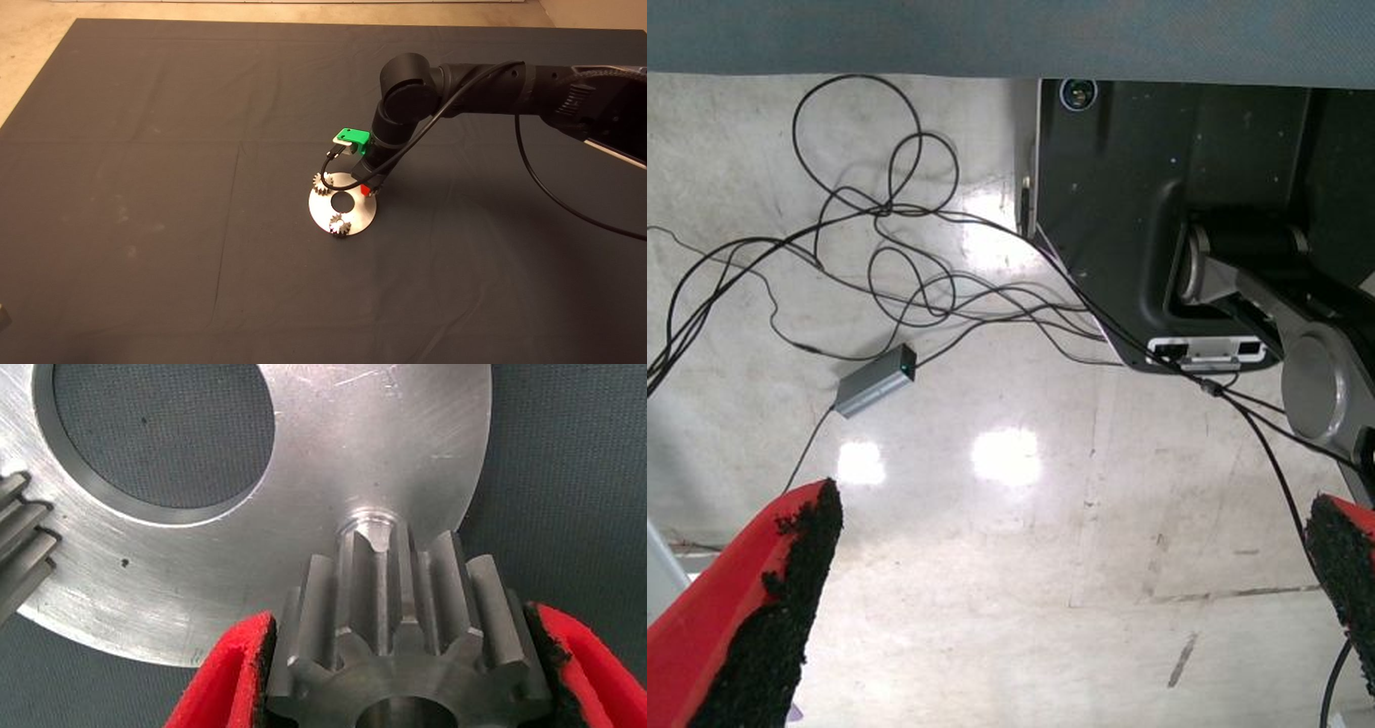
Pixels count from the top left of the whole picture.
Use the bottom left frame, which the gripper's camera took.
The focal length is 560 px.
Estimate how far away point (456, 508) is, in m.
0.120
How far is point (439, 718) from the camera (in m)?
0.085
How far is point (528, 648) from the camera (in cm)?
8.0
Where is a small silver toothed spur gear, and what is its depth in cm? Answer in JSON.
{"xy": [393, 691], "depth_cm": 7.7}
